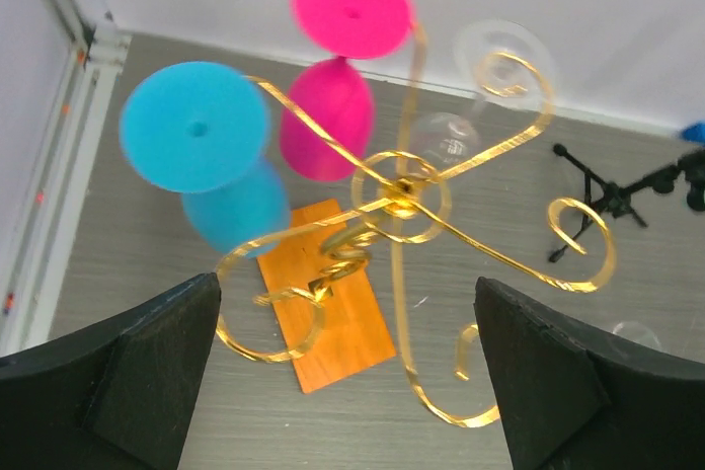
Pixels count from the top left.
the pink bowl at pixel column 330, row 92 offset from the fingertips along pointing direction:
20.4 cm
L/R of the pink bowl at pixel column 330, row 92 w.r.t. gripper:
left
